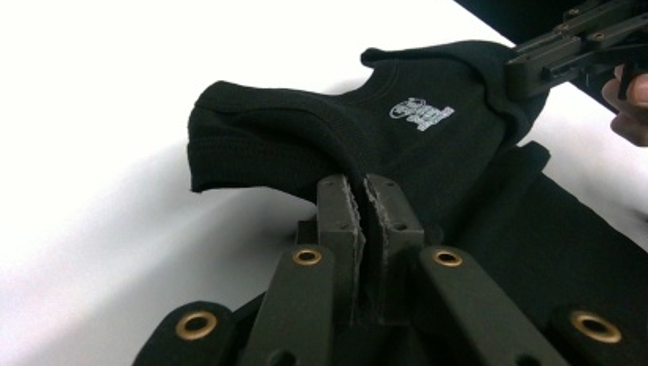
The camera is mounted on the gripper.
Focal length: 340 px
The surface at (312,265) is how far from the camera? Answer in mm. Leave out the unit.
68
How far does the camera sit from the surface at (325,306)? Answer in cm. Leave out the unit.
5.6
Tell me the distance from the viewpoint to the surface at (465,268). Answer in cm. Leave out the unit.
6.8
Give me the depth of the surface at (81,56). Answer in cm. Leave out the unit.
22.8
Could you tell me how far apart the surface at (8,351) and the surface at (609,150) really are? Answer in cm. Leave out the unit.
52.4
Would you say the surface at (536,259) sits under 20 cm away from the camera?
No.
